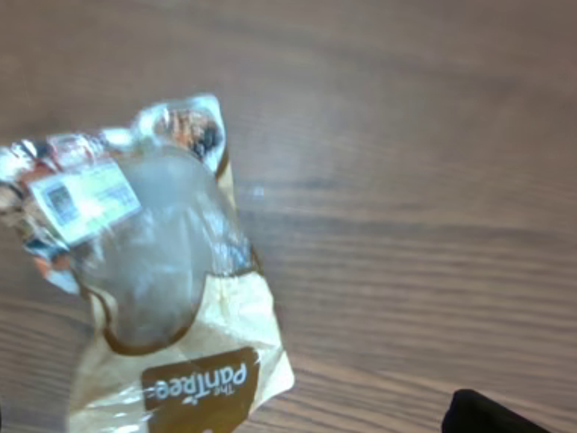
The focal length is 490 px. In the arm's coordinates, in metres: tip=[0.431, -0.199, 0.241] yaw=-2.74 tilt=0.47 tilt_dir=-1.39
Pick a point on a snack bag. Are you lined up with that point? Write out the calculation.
Snack bag: pixel (140, 291)
Spot straight below the gripper: (178, 294)
Error right in the image ≈ -0.022 m
Error up in the image ≈ 0.001 m
Image right, in the arm's axes = (cos(yaw), sin(yaw)) = (cos(-2.74), sin(-2.74)) = (-0.920, -0.391)
Image up, in the arm's axes = (-sin(yaw), cos(yaw)) = (0.391, -0.920)
Move = error right × image right + error up × image up = -0.022 × (-0.920, -0.391) + 0.001 × (0.391, -0.920) = (0.021, 0.008) m
Target = tip + move = (0.431, -0.199) + (0.021, 0.008) = (0.452, -0.191) m
Distance to move = √(0.021² + 0.008²) = 0.022 m
Lined up (within 0.02 m)? 0.022 ≥ 0.02, so no
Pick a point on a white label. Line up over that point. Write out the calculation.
White label: pixel (82, 193)
Spot straight below the gripper: (178, 294)
Error right in the image ≈ -0.054 m
Error up in the image ≈ 0.057 m
Image right, in the arm's axes = (cos(yaw), sin(yaw)) = (cos(-2.74), sin(-2.74)) = (-0.920, -0.391)
Image up, in the arm's axes = (-sin(yaw), cos(yaw)) = (0.391, -0.920)
Move = error right × image right + error up × image up = -0.054 × (-0.920, -0.391) + 0.057 × (0.391, -0.920) = (0.072, -0.031) m
Target = tip + move = (0.431, -0.199) + (0.072, -0.031) = (0.503, -0.230) m
Distance to move = √(0.072² + (-0.031)²) = 0.078 m
Lined up before moving (within 0.02 m)? 0.078 ≥ 0.02, so no
